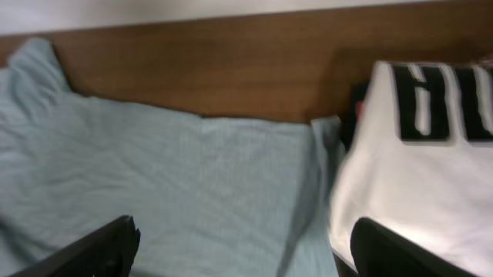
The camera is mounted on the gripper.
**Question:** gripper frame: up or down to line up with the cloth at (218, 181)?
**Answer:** Go down.

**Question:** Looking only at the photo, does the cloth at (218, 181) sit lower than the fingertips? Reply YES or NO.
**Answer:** NO.

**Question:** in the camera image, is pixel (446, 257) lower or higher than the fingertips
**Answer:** Pixel (446, 257) is lower in the camera image.

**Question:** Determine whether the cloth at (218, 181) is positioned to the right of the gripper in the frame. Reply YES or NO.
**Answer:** NO

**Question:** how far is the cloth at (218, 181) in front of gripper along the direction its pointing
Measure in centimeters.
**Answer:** It's 20.3 centimeters.

